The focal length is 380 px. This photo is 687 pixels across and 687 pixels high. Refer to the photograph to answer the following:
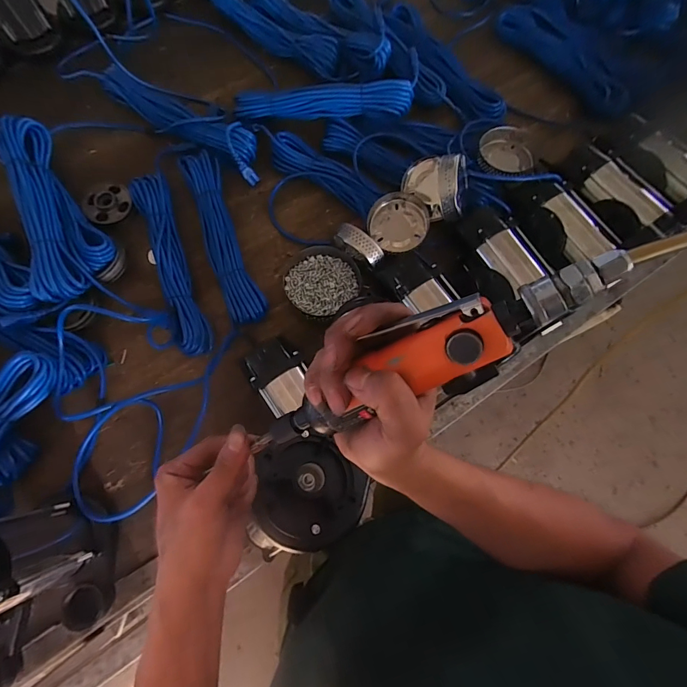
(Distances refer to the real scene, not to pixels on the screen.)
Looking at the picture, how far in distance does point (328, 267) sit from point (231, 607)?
125.1 centimetres

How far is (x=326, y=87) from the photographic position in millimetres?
717

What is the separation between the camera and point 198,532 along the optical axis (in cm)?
27.6

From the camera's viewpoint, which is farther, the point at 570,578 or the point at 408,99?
the point at 408,99

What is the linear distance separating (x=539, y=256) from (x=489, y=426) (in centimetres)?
100.4

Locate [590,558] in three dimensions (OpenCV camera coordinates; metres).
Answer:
(0.191, 0.166, 0.291)

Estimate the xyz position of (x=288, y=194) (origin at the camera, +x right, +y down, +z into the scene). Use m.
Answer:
(-0.110, -0.296, 0.750)

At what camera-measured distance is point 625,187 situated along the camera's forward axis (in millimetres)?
681

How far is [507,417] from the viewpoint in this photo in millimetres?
1520

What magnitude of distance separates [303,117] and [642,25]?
83.3 centimetres

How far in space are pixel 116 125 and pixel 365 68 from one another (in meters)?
0.526

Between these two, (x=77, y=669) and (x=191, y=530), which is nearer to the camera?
(x=191, y=530)

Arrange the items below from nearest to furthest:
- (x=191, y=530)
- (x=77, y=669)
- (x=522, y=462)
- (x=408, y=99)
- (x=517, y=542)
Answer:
(x=191, y=530) < (x=517, y=542) < (x=77, y=669) < (x=408, y=99) < (x=522, y=462)

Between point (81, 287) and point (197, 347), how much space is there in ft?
0.694

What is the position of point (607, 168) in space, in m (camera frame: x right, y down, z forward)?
(0.483, -0.321, 0.689)

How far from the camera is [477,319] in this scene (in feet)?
0.674

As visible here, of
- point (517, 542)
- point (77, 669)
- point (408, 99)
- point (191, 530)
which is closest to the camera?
point (191, 530)

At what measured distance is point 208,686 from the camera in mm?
278

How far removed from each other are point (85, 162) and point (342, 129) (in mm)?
520

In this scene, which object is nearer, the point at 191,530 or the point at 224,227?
the point at 191,530

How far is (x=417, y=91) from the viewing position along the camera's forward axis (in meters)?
0.776

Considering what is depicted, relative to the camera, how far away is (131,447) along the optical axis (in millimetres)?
612

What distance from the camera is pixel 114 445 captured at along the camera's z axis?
615 mm
